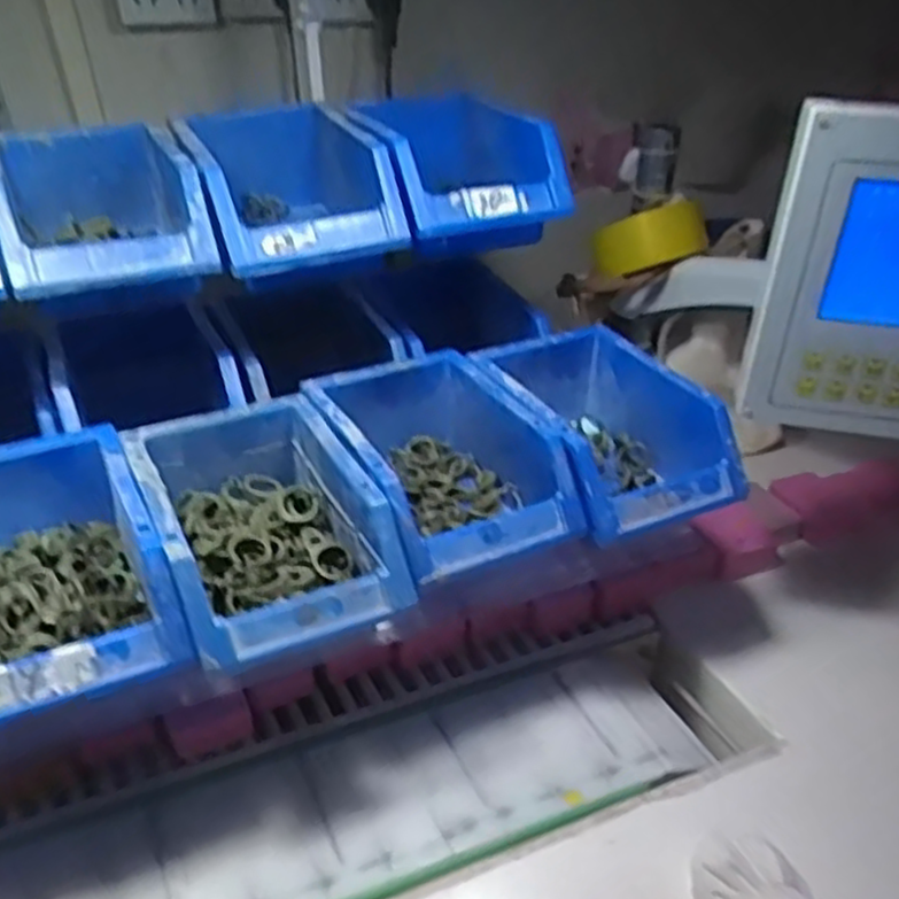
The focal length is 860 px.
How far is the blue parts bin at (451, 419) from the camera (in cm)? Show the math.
Endpoints: (303, 384), (586, 532)
Physical size ~ 21.2 cm
Size in the image = sqrt((586 - 303)**2 + (532 - 384)**2) = 319 px
Distance from the camera = focal length * physical size / size in the image = 860 * 21.2 / 319 = 57.2 cm
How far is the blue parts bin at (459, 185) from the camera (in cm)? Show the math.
Endpoints: (359, 126), (553, 127)
Physical size ~ 14.9 cm
Size in the image = sqrt((553 - 359)**2 + (127 - 126)**2) = 194 px
Distance from the camera = focal length * physical size / size in the image = 860 * 14.9 / 194 = 66.1 cm
